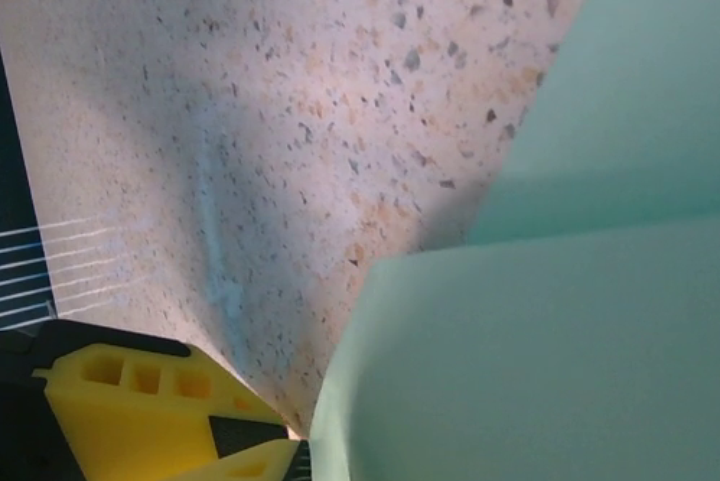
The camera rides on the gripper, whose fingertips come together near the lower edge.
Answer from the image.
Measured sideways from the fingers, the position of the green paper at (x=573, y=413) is 2.5 centimetres right.
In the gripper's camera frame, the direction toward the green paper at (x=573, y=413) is up.
